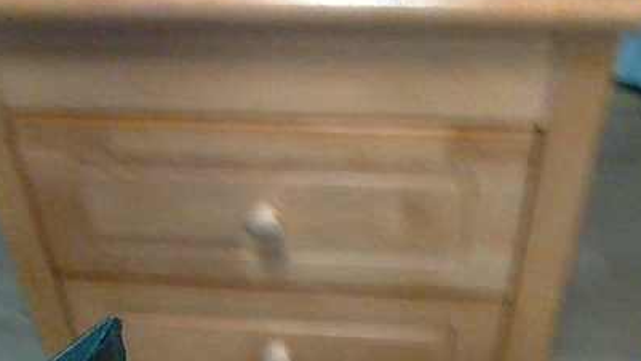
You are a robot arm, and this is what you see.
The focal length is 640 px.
Prompt: How much lateral travel brings the tool tip in line with the drawer @ (406,208)?
Response: 5.2cm right

Prompt: Along the approach axis, how far is the drawer @ (406,208) ahead of the jaws?
Response: approximately 32.7cm

